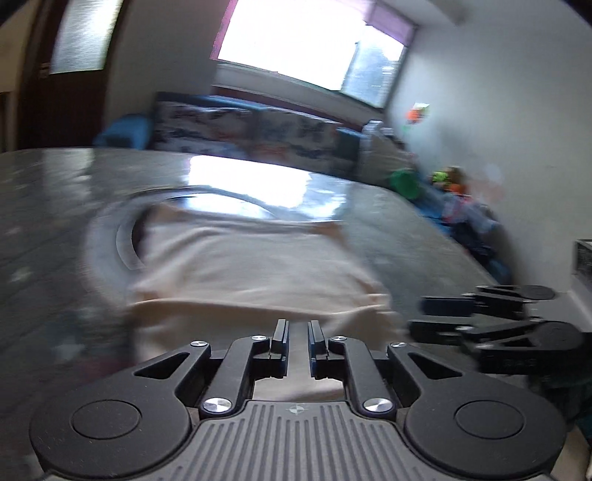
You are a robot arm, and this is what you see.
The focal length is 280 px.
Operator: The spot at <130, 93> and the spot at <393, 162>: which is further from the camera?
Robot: spot at <393, 162>
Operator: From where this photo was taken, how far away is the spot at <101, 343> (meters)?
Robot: 0.17
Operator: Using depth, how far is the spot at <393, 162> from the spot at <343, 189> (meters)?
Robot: 1.79
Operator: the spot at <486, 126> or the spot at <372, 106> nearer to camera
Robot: spot at <486, 126>
